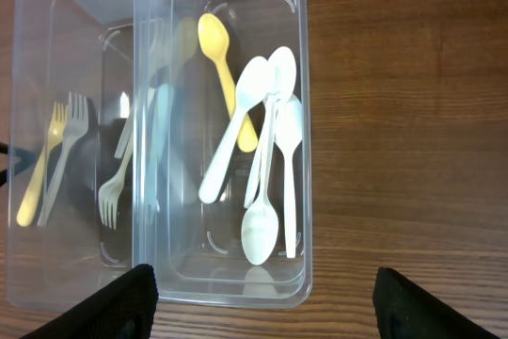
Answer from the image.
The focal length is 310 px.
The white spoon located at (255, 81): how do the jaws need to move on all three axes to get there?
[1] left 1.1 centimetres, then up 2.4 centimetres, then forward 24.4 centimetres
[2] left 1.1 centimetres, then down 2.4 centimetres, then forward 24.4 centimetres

[1]

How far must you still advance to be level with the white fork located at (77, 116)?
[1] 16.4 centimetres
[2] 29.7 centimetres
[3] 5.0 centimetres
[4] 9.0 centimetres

[2]

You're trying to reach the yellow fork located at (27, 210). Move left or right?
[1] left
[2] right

[1]

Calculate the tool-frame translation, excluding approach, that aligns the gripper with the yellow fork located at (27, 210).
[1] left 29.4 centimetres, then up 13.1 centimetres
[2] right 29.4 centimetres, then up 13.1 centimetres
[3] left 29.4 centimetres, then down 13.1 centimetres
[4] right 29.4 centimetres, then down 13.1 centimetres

[3]

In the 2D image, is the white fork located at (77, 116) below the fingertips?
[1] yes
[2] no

[2]

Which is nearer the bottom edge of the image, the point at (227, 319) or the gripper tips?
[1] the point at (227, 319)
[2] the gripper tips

[1]

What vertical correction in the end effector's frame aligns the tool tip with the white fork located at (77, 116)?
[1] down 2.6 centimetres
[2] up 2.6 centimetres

[1]

